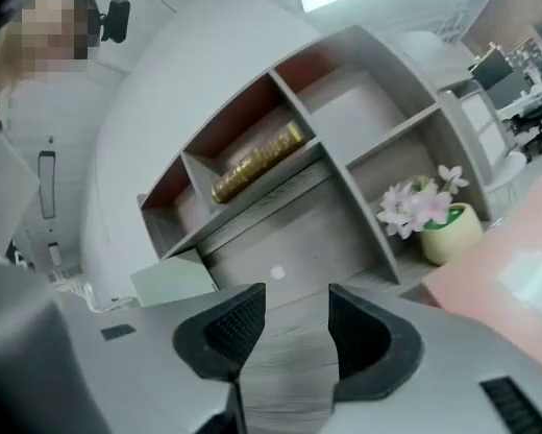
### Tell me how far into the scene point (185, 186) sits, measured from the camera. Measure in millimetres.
561

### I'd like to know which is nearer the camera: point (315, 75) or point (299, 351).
point (299, 351)

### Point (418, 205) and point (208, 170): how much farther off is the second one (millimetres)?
252

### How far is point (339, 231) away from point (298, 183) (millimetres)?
169

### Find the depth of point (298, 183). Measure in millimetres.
402

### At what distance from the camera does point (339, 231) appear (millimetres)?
394

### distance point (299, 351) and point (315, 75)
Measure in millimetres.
663

